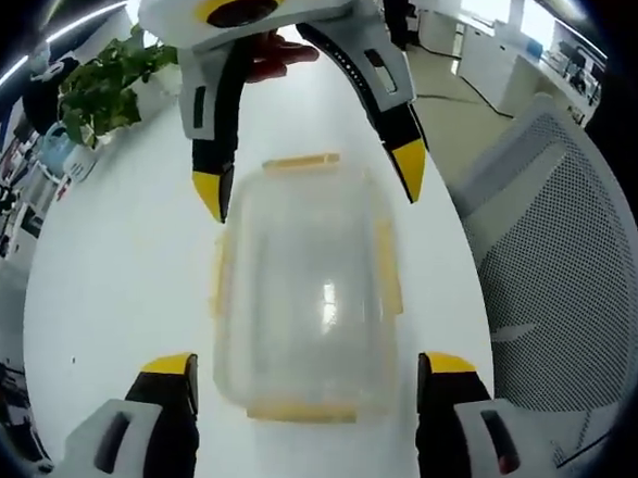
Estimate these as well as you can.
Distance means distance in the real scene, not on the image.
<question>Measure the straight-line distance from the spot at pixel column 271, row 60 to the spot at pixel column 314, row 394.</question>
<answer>10.0 in</answer>
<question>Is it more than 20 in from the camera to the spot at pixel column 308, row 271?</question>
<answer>No</answer>
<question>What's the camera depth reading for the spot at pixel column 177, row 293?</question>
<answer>8.4 in</answer>
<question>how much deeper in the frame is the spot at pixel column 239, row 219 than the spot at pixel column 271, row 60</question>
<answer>5.1 in</answer>
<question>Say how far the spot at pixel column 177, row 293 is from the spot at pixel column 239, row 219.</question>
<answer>4.3 in</answer>
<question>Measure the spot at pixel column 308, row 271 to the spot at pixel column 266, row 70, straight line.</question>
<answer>6.7 in</answer>
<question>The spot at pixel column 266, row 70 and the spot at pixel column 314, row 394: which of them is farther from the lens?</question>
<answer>The spot at pixel column 314, row 394</answer>
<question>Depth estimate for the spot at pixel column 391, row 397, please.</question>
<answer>6.0 in</answer>
